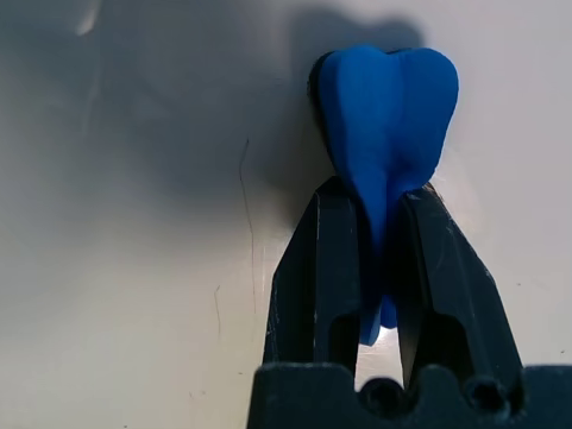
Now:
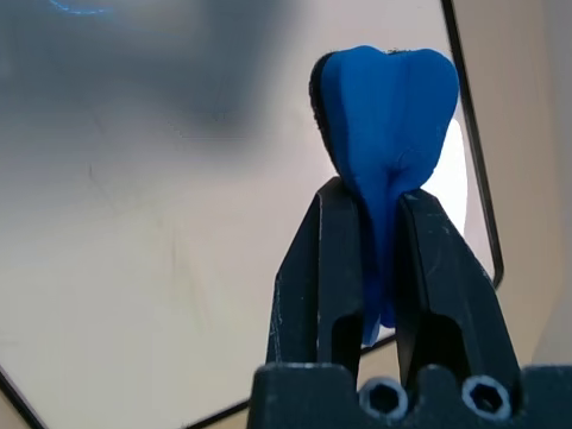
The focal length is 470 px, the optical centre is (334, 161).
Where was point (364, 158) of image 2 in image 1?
moved
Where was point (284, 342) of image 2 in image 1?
on the gripper
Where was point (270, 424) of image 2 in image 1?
on the gripper
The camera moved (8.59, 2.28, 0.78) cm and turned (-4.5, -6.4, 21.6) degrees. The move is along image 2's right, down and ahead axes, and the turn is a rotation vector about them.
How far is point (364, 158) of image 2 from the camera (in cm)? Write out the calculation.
Match in image 1: it moved, so can't triangulate
Estimated depth ≈ 10.6 cm
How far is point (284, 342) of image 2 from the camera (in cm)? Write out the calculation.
Match in image 1: it moves with the camera, so can't triangulate
Estimated depth ≈ 7.5 cm
